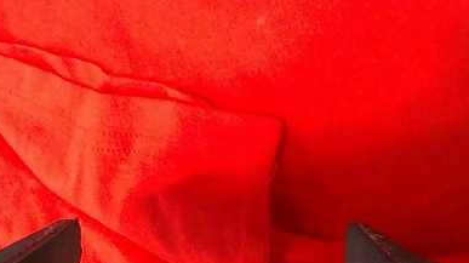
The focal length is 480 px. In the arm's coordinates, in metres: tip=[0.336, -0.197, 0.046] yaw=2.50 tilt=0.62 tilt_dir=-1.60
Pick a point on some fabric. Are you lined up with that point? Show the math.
Fabric: pixel (221, 74)
Spot straight below the gripper: (235, 205)
Error right in the image ≈ -0.008 m
Error up in the image ≈ 0.044 m
Image right, in the arm's axes = (cos(yaw), sin(yaw)) = (cos(2.50), sin(2.50)) = (-0.801, 0.598)
Image up, in the arm's axes = (-sin(yaw), cos(yaw)) = (-0.598, -0.801)
Move = error right × image right + error up × image up = -0.008 × (-0.801, 0.598) + 0.044 × (-0.598, -0.801) = (-0.020, -0.040) m
Goal = tip + move = (0.336, -0.197) + (-0.020, -0.040) = (0.316, -0.237) m
Length of the move = √((-0.020)² + (-0.040)²) = 0.045 m
Lined up (within 0.02 m)? 0.045 ≥ 0.02, so no
